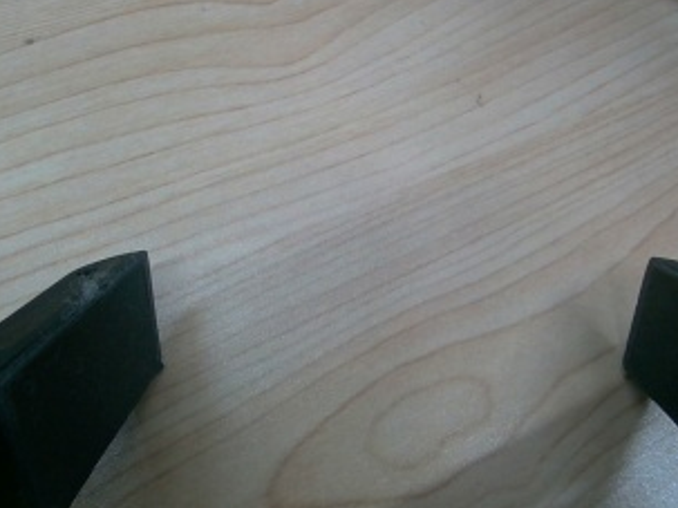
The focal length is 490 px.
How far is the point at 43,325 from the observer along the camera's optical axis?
0.210 feet

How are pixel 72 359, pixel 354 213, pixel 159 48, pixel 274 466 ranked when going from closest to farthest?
pixel 72 359 < pixel 274 466 < pixel 354 213 < pixel 159 48

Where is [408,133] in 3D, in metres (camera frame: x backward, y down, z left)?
(-0.121, -0.030, -0.017)

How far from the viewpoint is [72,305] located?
0.069 metres

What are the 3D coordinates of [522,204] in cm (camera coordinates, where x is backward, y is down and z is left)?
(-11.2, -1.1, -4.3)

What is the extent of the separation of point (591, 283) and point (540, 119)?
4.5 cm

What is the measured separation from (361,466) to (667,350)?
0.056 m

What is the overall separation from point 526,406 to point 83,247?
9.9cm

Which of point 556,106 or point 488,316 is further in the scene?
point 556,106

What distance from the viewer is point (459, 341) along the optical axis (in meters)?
0.099

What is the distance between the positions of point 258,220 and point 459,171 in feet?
0.161

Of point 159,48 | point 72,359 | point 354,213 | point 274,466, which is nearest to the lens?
point 72,359

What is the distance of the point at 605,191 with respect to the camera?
4.48 inches

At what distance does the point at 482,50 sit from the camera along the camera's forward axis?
13.3cm

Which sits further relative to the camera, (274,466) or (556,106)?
(556,106)

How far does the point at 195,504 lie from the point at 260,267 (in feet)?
0.154

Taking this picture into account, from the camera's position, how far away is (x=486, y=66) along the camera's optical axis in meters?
0.130

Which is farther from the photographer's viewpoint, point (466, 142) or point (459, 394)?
point (466, 142)

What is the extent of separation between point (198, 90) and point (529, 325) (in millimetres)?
99

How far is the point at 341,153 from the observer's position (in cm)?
11.9

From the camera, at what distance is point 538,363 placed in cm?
9.6

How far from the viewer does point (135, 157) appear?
11.9 centimetres

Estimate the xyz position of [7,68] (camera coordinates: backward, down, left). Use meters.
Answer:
(-0.131, -0.050, 0.088)
